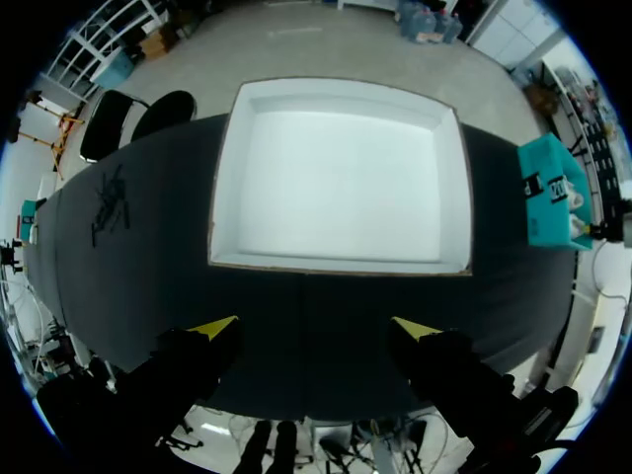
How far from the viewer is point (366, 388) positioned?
0.347 m

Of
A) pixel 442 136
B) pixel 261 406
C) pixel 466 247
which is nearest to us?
pixel 466 247

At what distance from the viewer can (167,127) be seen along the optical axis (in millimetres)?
348

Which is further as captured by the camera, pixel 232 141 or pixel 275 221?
pixel 275 221

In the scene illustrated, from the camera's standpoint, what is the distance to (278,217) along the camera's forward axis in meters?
0.346

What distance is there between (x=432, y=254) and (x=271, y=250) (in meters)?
0.290

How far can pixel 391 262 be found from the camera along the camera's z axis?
1.137 ft

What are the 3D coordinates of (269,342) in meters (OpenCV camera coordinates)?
(-0.088, 0.182, 0.346)

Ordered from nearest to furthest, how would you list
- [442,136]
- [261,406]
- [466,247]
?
[466,247], [442,136], [261,406]

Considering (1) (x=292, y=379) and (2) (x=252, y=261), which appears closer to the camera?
(2) (x=252, y=261)

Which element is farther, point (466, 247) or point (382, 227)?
point (382, 227)

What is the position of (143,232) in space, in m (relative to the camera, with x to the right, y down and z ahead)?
(-0.388, -0.024, 0.347)

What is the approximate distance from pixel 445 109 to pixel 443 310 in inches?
15.10

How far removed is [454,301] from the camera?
13.67 inches

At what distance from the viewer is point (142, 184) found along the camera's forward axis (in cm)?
34.8

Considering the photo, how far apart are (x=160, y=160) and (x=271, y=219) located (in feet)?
1.037

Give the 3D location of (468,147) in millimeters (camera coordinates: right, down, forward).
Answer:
(349, -220, 350)

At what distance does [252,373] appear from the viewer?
0.346 metres

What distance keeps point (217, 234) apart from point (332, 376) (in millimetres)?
330

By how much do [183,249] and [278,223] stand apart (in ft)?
0.663

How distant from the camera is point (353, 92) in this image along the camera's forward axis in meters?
0.268

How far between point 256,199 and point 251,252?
9.1cm

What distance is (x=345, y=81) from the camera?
0.815 ft
